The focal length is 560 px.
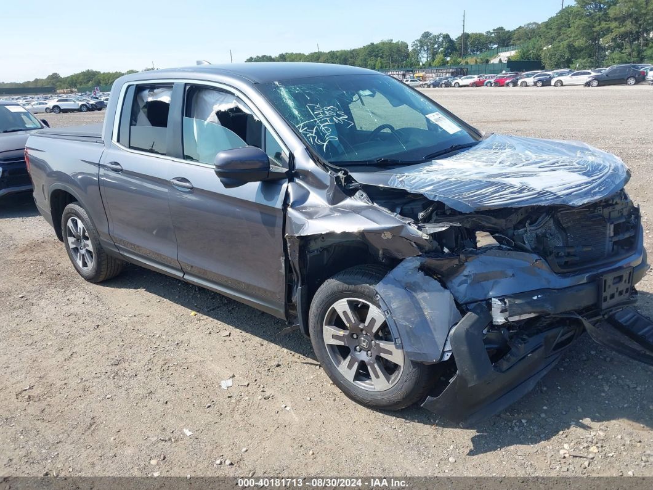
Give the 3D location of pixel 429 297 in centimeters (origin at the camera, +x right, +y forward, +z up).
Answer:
(54, 297, -28)

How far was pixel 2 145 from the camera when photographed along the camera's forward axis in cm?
903

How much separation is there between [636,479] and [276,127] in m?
2.79

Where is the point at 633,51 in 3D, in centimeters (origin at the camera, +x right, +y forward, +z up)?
(3747, 6881, 2361)

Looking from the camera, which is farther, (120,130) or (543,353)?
(120,130)

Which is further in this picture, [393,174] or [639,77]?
[639,77]

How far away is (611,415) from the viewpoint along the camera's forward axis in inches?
126

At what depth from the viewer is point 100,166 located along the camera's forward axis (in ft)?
16.2

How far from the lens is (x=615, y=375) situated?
3.56 meters

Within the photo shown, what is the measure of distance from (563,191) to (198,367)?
106 inches

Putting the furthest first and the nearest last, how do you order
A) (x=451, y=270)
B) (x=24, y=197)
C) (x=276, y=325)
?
(x=24, y=197) > (x=276, y=325) > (x=451, y=270)

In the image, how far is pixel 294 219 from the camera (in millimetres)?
3424

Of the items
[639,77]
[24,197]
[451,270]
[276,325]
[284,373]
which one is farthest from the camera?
[639,77]

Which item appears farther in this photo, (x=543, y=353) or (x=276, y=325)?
(x=276, y=325)

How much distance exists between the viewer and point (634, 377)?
3537 mm

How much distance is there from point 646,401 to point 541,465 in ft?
2.99

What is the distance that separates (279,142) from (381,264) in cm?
104

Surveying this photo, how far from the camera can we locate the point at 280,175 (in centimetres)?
354

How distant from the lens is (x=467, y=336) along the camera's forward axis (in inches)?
111

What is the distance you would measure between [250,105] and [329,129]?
565 millimetres

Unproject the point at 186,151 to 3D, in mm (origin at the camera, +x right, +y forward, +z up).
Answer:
(-1036, 4187, 691)

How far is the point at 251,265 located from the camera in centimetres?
384

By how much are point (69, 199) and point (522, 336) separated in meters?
4.69
